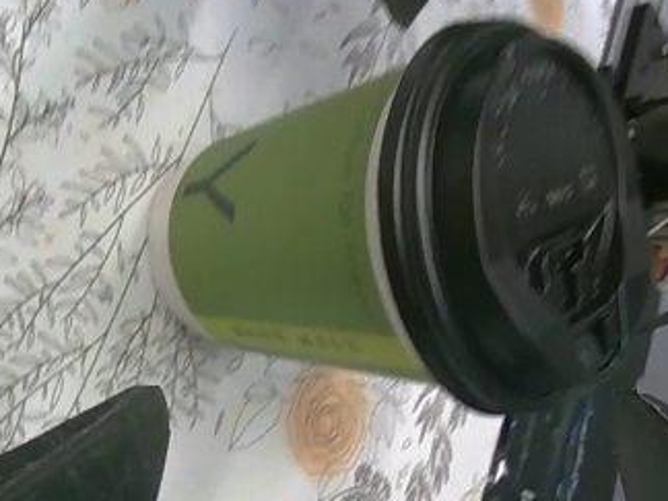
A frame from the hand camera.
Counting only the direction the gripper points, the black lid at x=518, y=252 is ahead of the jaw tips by 3 cm.
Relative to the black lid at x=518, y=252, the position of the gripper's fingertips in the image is lower.
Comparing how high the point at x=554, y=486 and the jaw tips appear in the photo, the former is lower.
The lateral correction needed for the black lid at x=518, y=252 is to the right.
